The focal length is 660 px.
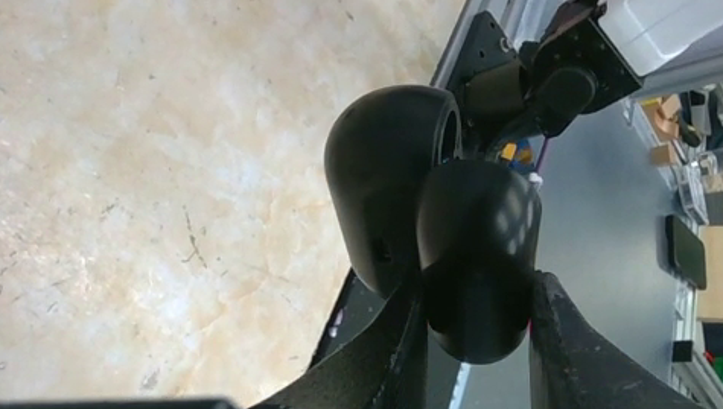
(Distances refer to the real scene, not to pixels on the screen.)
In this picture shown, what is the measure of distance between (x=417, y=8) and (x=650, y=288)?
18.46 inches

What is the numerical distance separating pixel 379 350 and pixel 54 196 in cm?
23.7

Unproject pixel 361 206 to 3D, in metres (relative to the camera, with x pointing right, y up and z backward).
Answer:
(0.000, 0.000, -0.128)

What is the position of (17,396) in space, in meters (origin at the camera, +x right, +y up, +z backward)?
(-0.129, -0.073, -0.278)

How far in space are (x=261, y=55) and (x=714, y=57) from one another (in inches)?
23.84

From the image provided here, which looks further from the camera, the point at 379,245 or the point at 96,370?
the point at 96,370

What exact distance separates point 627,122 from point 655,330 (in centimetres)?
26.3

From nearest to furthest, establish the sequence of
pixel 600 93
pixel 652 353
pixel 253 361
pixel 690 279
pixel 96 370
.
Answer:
1. pixel 96 370
2. pixel 253 361
3. pixel 600 93
4. pixel 652 353
5. pixel 690 279

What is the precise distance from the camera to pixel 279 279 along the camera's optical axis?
1.232ft

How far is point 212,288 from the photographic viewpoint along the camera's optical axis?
1.131 ft

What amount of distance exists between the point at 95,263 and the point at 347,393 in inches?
9.78

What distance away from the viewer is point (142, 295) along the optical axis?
31.9cm

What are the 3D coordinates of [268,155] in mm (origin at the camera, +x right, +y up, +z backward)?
(-50, 27, -383)

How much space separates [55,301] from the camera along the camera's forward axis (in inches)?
11.51

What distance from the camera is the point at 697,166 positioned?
0.937 metres

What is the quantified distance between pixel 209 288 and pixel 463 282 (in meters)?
0.243

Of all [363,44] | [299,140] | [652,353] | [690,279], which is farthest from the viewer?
[690,279]

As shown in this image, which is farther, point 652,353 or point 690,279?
point 690,279

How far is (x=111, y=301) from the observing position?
30.9 cm

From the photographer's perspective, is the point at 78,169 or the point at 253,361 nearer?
the point at 78,169

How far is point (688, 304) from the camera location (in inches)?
33.81

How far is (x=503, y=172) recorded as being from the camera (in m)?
0.116

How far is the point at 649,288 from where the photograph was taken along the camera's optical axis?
29.79 inches
